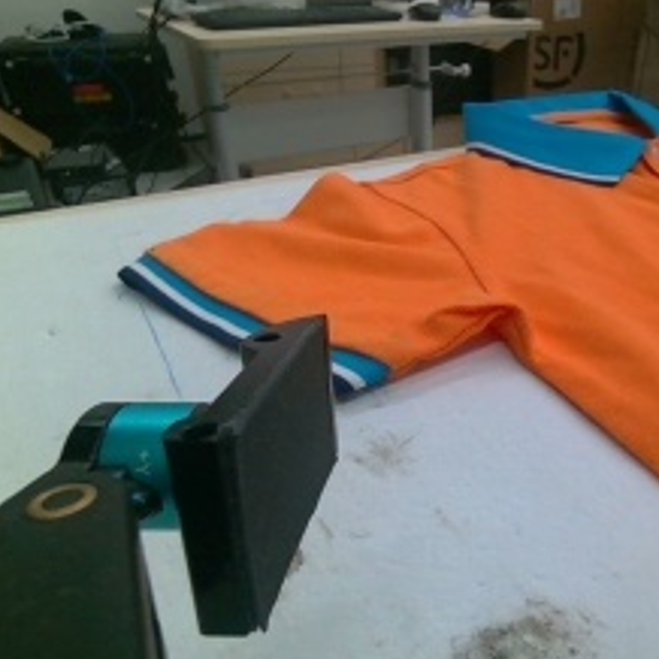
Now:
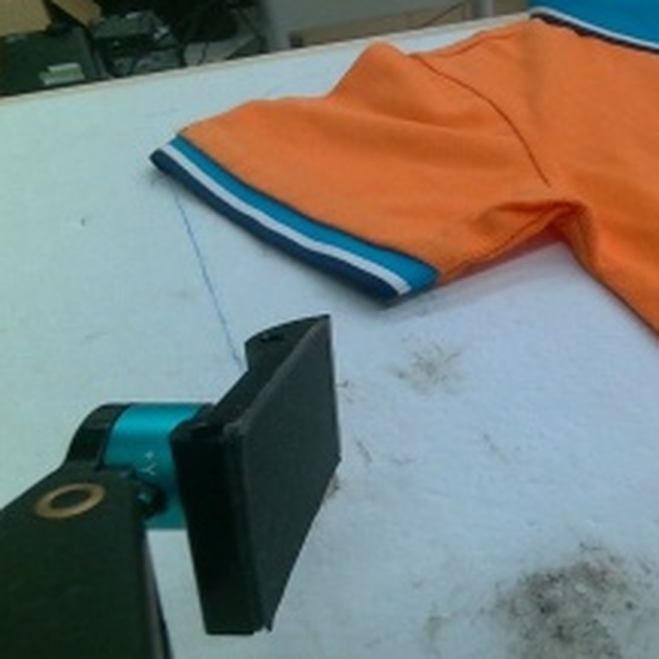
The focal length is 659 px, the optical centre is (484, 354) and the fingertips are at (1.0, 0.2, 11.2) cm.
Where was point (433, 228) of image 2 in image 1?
[385, 330]
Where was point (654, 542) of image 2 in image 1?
[592, 595]
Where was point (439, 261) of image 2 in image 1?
[391, 359]
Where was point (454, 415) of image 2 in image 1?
[409, 493]
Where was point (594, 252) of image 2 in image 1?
[529, 348]
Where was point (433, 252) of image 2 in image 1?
[386, 351]
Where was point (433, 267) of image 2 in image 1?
[386, 364]
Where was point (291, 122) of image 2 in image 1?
[252, 241]
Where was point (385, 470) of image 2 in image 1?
[346, 544]
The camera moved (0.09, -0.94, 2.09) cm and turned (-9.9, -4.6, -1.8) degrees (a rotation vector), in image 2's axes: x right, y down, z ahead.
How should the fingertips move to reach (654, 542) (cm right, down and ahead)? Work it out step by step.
In image 1: (592, 595)
Lens distortion: small
Corrected for the turn = (592, 595) rotated by (9.9, 4.6, 1.8) degrees = (635, 479)
Shift in y = 479 - 542 = -63 px
Pixels from centre = 479 - 354 = 125 px
Depth = (focal length × move down - pixels from centre × move ahead) / shift = (659 × (-0.94) - 125 × 2.09) / (-63) = (-619.46 - 261.25) / (-63) = -880.71 / (-63) = 14.0 cm
Right of the camera = (x - centre x) × depth / focal length = (654 - 484) × 14.0 / 659 = 3.6 cm
Down from the camera = (y - centre y) × depth / focal length = (542 - 354) × 14.0 / 659 = 4.0 cm
Offset = (right, down, depth) - fingertips = (3.6, 4.0, 14.0) - (1.0, 0.2, 11.2) = (2.6, 3.8, 2.8) cm
Is that point where the fingertips would close? no
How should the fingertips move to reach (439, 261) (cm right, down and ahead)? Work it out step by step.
In image 1: (391, 359)
Lens distortion: small
Corrected for the turn = (391, 359) rotated by (9.9, 4.6, 1.8) degrees = (445, 242)
Shift in y = 242 - 261 = -19 px
Pixels from centre = 242 - 354 = -112 px
Depth = (focal length × move down - pixels from centre × move ahead) / shift = (659 × (-0.94) - (-112) × 2.09) / (-19) = (-619.46 - (-234.08)) / (-19) = -385.38 / (-19) = 20.3 cm
Right of the camera = (x - centre x) × depth / focal length = (439 - 484) × 20.3 / 659 = -1.4 cm
Down from the camera = (y - centre y) × depth / focal length = (261 - 354) × 20.3 / 659 = -2.9 cm
Offset = (right, down, depth) - fingertips = (-1.4, -2.9, 20.3) - (1.0, 0.2, 11.2) = (-2.4, -3.1, 9.1) cm
Is that point where the fingertips would close? no
